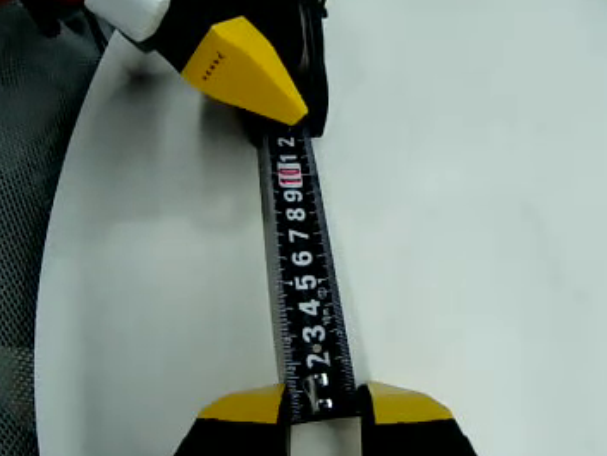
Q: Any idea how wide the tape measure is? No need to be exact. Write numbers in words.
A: One inch.
